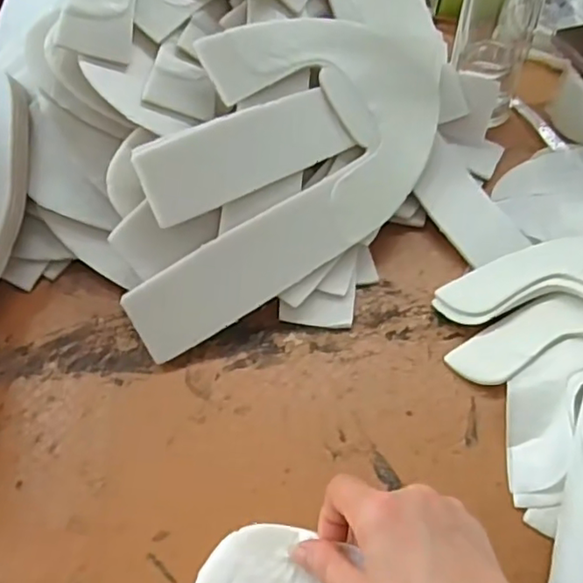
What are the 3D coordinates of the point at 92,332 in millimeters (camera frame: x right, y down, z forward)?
(-152, 31, 464)

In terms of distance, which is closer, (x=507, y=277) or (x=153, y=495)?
(x=153, y=495)

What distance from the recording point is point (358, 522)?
0.308 metres

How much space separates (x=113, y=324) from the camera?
1.537 feet

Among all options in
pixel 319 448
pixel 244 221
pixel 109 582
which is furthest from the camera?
pixel 244 221

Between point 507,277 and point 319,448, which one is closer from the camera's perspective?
point 319,448

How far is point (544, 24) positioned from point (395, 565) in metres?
0.621

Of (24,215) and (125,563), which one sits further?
(24,215)

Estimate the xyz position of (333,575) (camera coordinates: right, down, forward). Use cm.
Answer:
(2.2, 14.9, 31.8)

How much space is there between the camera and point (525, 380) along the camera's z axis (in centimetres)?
41.8

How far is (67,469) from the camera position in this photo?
1.307 ft

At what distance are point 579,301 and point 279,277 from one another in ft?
0.714

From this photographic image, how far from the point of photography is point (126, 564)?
0.363m

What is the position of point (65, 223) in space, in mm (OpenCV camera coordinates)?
(-182, -55, 489)

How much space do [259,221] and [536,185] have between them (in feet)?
0.857

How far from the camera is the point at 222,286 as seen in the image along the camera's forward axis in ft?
1.465

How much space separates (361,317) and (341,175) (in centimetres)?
11.3

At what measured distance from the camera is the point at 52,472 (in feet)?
1.304

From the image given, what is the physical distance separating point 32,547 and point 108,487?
0.054m

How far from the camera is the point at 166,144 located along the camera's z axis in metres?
0.432

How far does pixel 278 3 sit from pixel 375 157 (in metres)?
0.146

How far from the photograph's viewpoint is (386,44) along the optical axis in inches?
20.78

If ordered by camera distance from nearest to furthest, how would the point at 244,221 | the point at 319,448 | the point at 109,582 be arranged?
the point at 109,582, the point at 319,448, the point at 244,221
